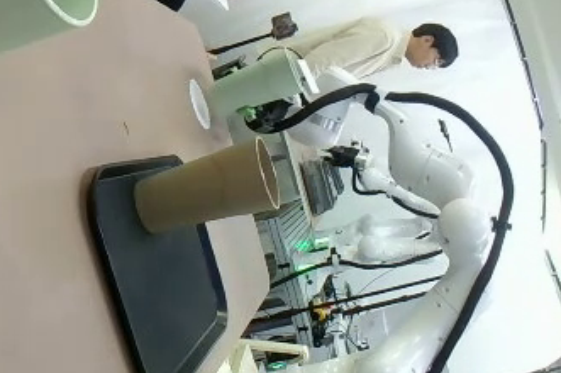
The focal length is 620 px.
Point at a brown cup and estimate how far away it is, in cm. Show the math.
Pixel: (231, 182)
Endpoints: (196, 160), (214, 220)
Apparent span = sqrt((214 - 196)^2 + (220 - 160)^2) = 63 px
Actual span: about 7.1 cm
Distance = focal length * actual span / apparent span = 620 * 7.1 / 63 = 69.9 cm
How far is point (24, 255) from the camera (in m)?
0.478
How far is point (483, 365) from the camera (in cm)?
351.4
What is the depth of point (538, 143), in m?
3.363
